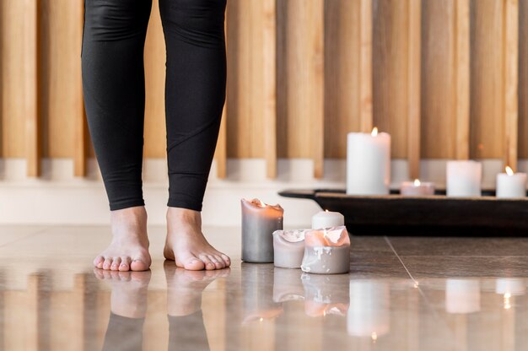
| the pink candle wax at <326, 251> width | 0.3 ft |
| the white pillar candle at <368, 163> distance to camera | 7.6 ft |
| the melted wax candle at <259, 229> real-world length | 0.3 ft |
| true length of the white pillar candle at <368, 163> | 0.5 ft |
